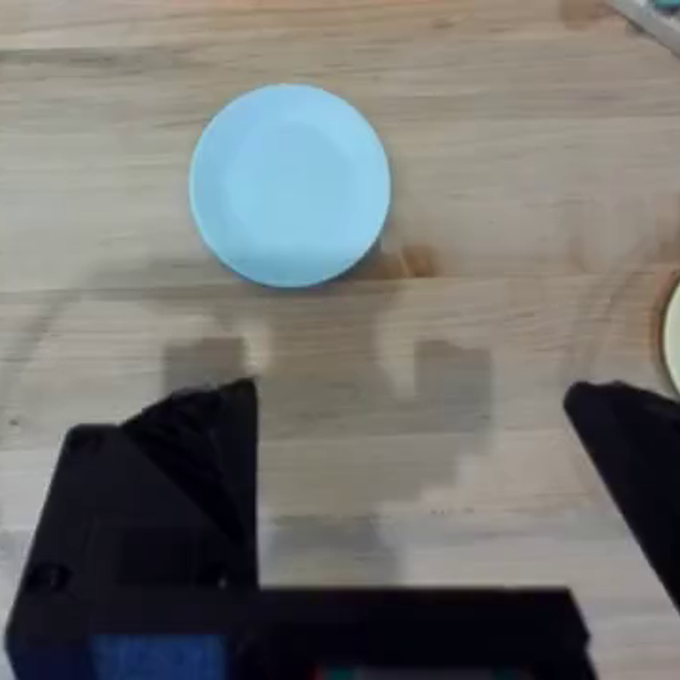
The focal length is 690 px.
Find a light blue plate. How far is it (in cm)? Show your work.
Position in the image: (289, 187)
Edge pixels: (189, 186), (390, 186)
Span in the image = 390 − 189 = 201 px
Real span ≈ 11.4 cm
Distance from the camera = focal length × real span ÷ span in the image = 690 × 11.4 ÷ 201 = 39.1 cm
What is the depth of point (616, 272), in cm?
40.8
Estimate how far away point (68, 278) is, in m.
0.397
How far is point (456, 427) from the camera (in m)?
0.407
